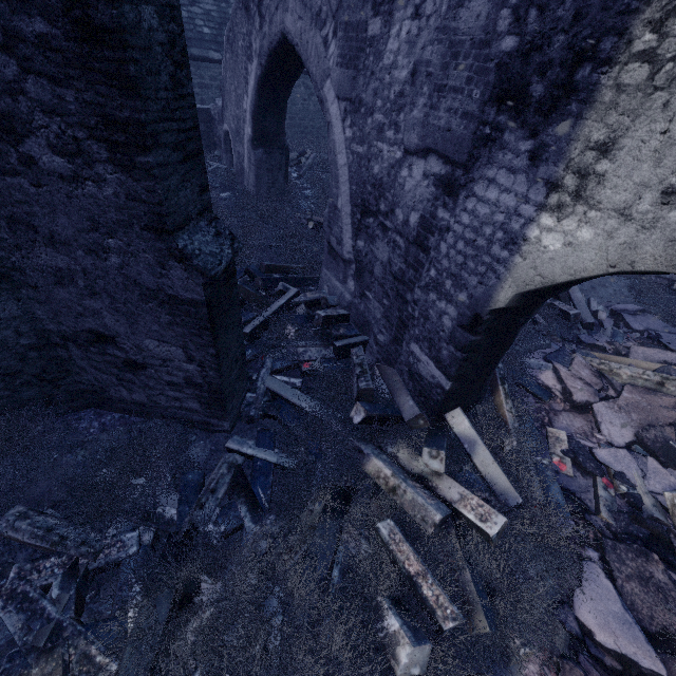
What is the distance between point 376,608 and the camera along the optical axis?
8.87 ft

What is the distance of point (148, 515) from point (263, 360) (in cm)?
220

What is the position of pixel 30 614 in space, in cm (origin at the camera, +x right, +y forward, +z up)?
(-226, 248, -203)

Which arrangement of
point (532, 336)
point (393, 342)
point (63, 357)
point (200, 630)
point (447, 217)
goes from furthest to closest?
point (532, 336)
point (393, 342)
point (63, 357)
point (447, 217)
point (200, 630)

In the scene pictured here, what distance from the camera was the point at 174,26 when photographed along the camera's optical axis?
6.83ft

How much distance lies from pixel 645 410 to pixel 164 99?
6.57 metres

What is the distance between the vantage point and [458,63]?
274 cm

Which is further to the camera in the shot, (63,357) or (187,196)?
(63,357)

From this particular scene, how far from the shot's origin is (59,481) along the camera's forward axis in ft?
9.98

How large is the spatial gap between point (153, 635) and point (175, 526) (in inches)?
31.3

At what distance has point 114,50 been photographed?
1.78 meters

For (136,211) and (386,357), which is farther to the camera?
(386,357)

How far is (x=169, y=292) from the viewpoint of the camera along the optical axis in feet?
9.00

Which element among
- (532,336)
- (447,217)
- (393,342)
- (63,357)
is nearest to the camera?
(447,217)

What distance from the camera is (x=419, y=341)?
393 centimetres

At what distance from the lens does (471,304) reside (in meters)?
3.09

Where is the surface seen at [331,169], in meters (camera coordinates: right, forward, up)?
(-0.10, 4.91, 2.45)

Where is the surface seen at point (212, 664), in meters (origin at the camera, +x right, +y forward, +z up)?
(-0.89, 2.40, -2.33)

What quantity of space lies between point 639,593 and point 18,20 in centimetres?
615

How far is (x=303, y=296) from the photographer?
18.6 feet

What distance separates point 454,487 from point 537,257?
2.22 m

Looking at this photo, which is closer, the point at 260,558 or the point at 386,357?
the point at 260,558

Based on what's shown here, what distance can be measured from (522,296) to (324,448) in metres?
2.49
